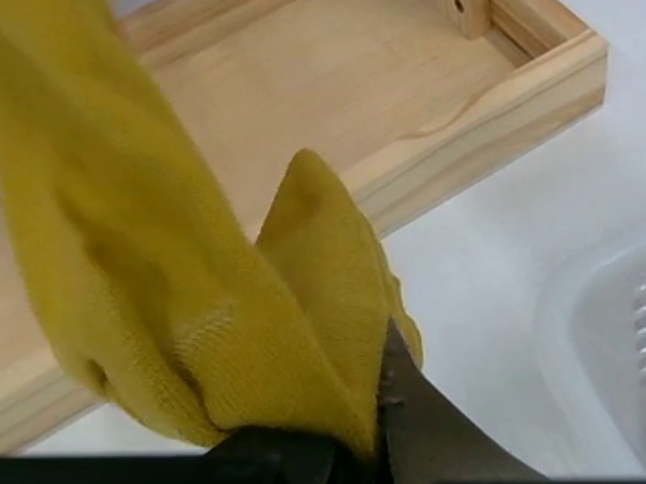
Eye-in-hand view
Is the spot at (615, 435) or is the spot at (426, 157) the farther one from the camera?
spot at (426, 157)
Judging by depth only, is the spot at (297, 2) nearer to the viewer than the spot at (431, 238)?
no
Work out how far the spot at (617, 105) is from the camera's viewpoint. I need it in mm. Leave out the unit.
422
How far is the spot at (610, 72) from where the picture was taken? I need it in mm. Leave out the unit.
437
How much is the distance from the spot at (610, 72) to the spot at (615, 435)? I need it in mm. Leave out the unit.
280
